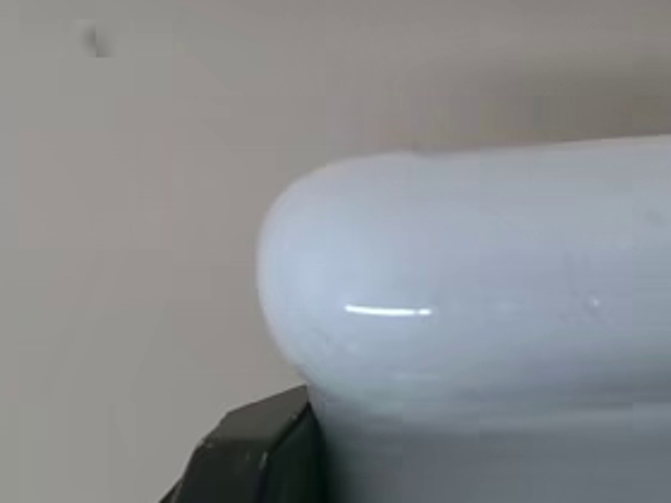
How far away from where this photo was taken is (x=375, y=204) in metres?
0.07

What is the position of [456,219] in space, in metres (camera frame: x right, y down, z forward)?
(0.009, -0.002, 0.072)

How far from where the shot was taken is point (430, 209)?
0.07 metres

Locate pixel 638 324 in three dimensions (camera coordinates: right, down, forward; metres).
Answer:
(0.022, 0.005, 0.067)

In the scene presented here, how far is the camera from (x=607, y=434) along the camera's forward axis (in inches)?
3.06

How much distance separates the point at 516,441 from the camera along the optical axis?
8.0 centimetres

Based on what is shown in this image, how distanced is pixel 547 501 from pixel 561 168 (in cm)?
3.0

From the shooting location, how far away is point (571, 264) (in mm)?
68

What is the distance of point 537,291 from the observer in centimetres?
6.8

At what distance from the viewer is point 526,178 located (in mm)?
74

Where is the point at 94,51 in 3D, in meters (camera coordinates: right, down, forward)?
(-0.034, -0.028, 0.145)

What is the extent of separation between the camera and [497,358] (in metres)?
0.07

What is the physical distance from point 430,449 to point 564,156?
0.091 ft

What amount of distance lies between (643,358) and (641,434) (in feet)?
0.04

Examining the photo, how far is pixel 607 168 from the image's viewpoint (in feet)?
0.24
